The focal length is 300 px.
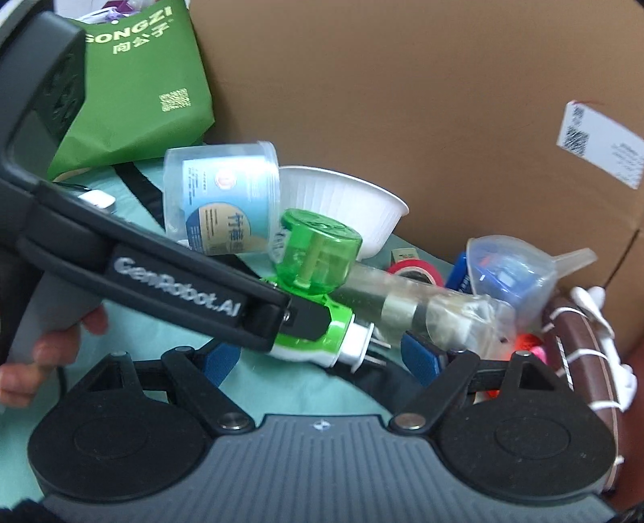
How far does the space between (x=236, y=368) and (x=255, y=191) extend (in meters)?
0.103

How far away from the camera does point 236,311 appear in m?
0.092

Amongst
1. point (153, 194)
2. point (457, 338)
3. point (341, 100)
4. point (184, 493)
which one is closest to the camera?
point (184, 493)

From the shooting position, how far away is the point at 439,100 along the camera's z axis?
210 millimetres

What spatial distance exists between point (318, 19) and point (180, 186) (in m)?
0.232

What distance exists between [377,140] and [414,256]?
115mm

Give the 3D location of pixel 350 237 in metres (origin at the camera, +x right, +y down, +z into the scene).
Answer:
(0.013, -0.015, 0.152)

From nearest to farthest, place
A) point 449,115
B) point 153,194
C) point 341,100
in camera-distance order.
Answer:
1. point 449,115
2. point 341,100
3. point 153,194

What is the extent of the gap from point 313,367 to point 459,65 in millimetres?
248

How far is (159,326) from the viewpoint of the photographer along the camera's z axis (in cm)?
17.1

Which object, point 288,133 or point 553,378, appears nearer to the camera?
point 553,378

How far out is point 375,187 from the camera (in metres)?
0.192

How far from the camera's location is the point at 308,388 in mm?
159

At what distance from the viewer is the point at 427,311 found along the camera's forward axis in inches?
6.72

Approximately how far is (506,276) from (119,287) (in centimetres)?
21.7

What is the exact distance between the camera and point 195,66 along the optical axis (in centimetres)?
34.5

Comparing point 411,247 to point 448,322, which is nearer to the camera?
point 448,322

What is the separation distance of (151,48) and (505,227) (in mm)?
524

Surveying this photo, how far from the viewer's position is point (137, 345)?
0.155 m

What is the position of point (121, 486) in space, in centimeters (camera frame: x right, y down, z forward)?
(-3.4, 3.7, 3.1)

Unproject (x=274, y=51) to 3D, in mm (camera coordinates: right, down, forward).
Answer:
(-58, -250, 281)

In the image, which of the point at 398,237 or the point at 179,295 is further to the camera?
the point at 398,237

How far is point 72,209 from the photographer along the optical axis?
57 mm
